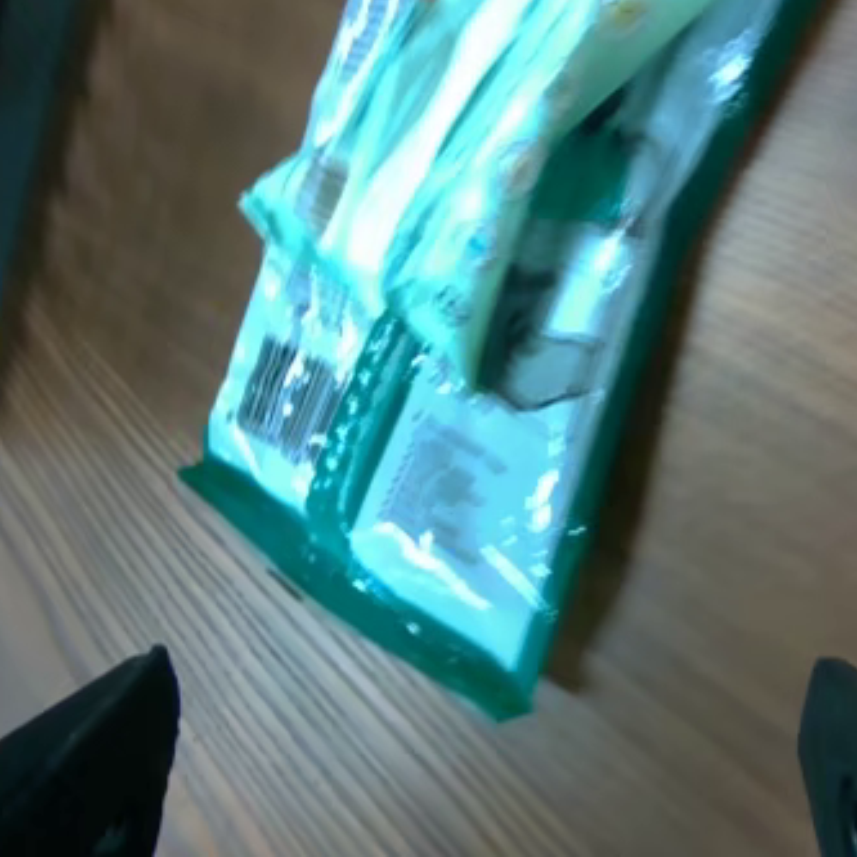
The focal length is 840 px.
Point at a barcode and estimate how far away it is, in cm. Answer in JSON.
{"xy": [294, 392], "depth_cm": 24.9}
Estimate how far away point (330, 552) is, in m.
0.238
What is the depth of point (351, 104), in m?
0.193
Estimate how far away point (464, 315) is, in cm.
19.2
